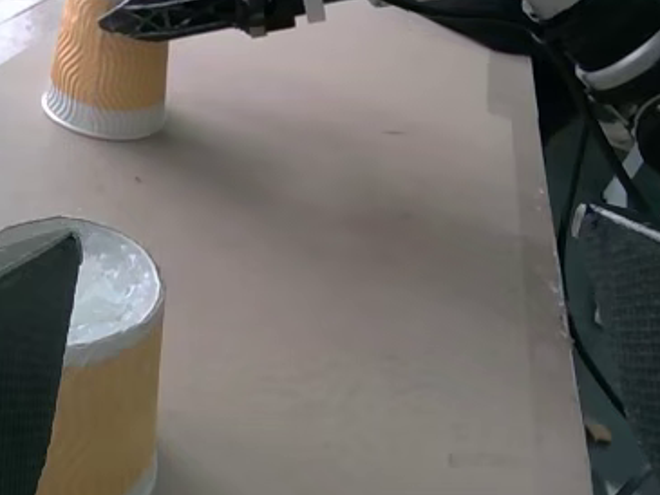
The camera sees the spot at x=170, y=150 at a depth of 0.400 m.
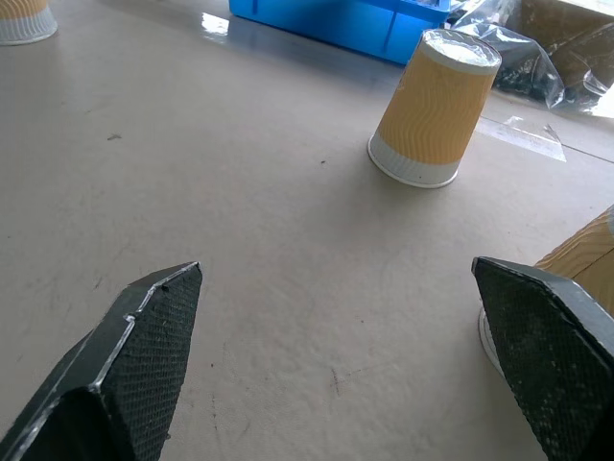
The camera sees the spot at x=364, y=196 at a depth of 0.238 m.
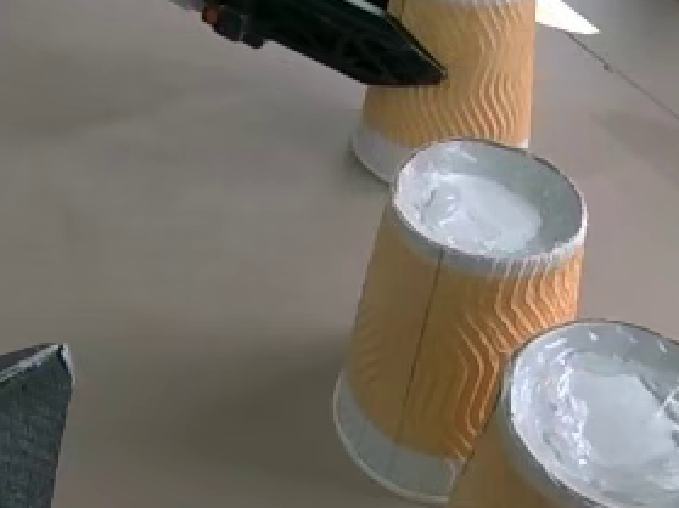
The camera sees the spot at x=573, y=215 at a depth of 0.256 m.
